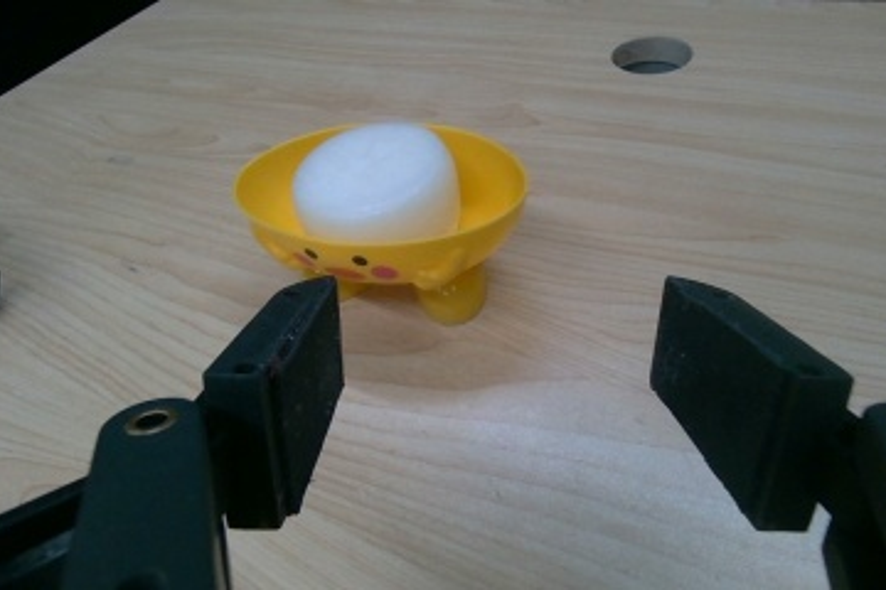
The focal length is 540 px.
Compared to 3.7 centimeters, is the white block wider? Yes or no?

yes

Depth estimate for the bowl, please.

21.8 centimeters

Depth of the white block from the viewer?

19.7 centimeters

